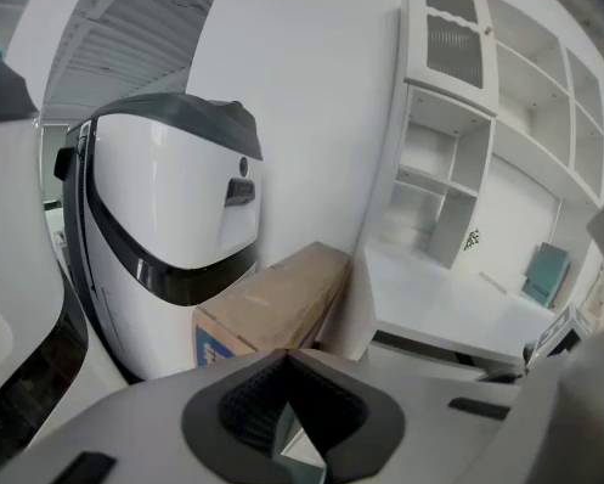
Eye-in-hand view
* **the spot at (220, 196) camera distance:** 40.4 cm
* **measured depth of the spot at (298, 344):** 28.9 cm
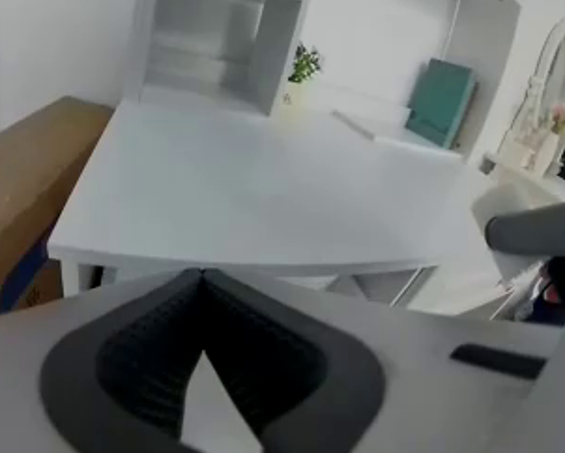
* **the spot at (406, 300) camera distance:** 39.1 cm
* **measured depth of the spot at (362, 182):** 42.9 cm
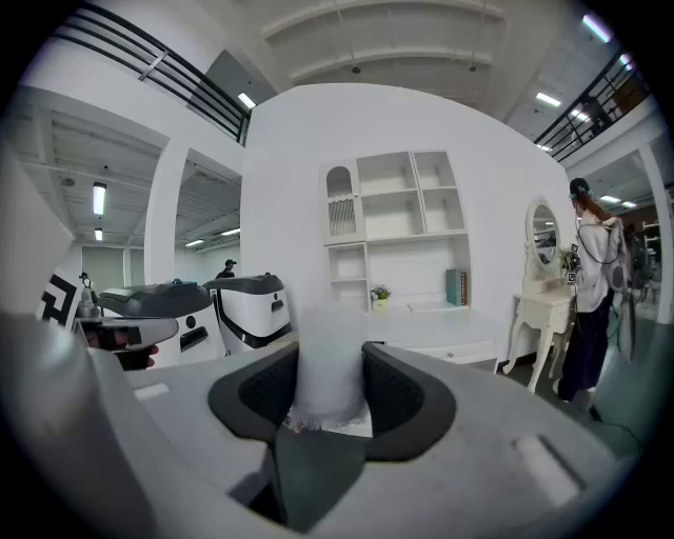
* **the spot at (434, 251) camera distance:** 112.5 cm
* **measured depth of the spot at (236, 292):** 90.5 cm
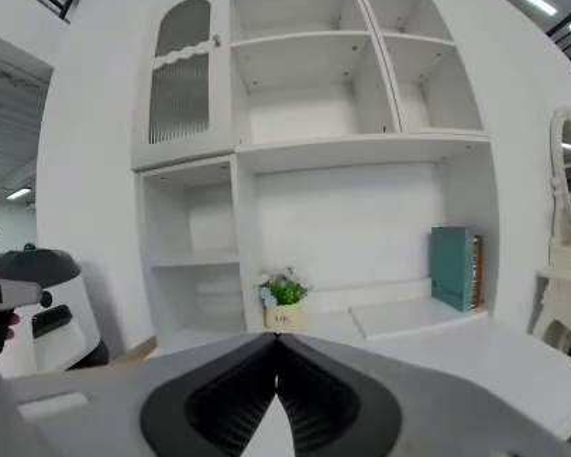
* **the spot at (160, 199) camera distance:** 57.0 cm
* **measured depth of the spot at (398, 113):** 44.7 cm
